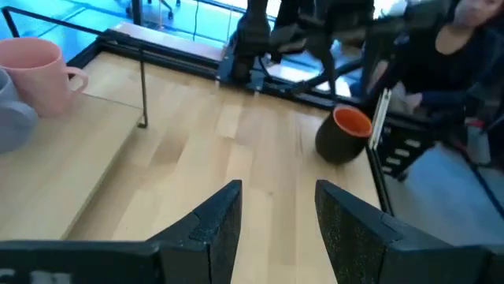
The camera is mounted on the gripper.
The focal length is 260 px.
[request] Does the red mug at (x=344, y=134) measure less than 4 cm from side to side?
1) No
2) Yes
[reply] 1
[request] Between the pink mug at (x=38, y=72) and the red mug at (x=344, y=134), what's closest to the camera?
1) the red mug
2) the pink mug
[reply] 2
